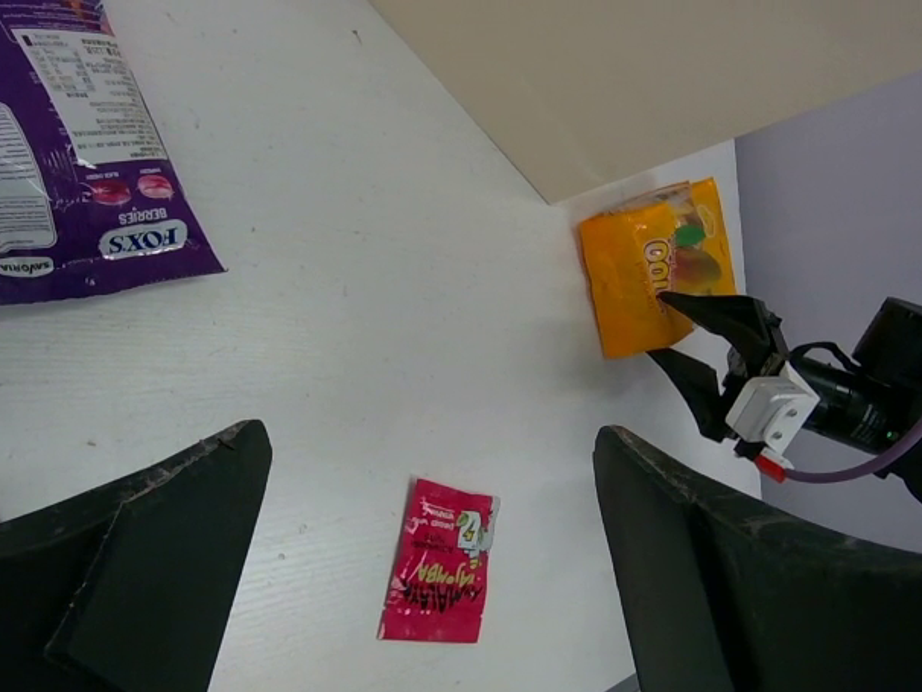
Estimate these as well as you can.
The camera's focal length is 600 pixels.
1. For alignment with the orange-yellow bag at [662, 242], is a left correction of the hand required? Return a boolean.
false
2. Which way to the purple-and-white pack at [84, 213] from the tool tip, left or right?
The purple-and-white pack at [84, 213]? left.
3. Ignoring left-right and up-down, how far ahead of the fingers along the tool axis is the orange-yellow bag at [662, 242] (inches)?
Roughly 13.6 inches.
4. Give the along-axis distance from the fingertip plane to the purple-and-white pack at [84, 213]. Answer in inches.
About 5.6 inches, forward only.
